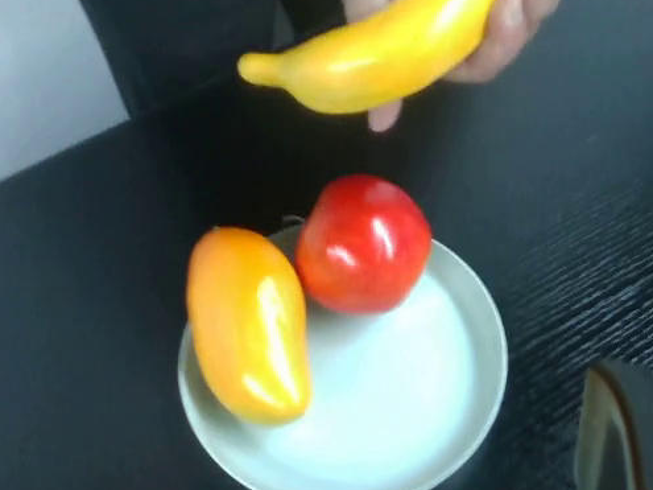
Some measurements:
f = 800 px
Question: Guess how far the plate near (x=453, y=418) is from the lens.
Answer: 43 centimeters

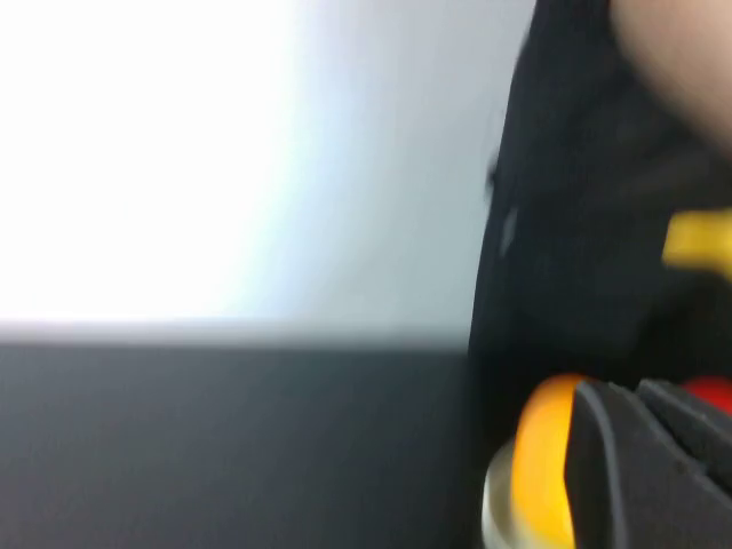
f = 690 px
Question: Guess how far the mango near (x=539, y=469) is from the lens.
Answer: 37 centimeters

